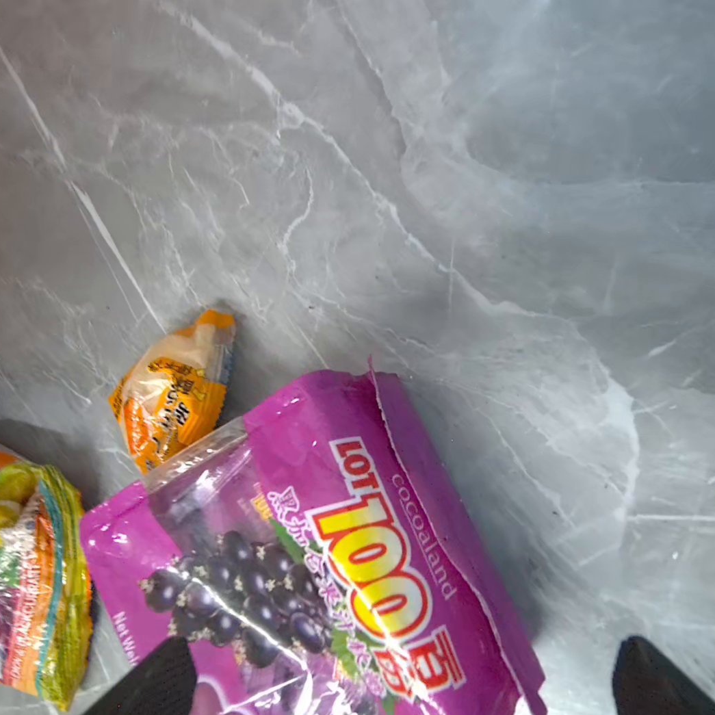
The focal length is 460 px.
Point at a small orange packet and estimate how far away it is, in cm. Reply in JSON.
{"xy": [169, 397], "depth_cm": 21.9}
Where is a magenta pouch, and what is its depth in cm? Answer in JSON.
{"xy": [292, 549], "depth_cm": 15.9}
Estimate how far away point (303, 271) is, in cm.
23.9
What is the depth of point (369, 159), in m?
0.231
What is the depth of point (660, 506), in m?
0.183
